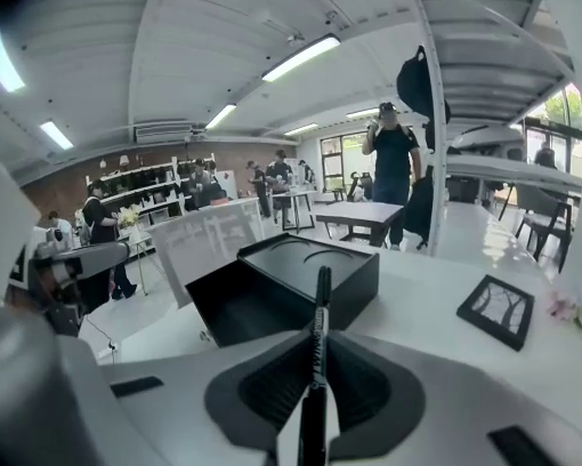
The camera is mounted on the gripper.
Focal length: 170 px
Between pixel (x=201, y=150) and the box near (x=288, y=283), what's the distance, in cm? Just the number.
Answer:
517.3
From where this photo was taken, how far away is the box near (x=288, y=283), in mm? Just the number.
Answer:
239
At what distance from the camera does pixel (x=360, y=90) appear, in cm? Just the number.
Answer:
306.0
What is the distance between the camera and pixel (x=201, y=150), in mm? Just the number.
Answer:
4231
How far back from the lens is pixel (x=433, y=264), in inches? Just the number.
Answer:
12.5
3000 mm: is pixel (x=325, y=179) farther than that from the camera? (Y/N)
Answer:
Y
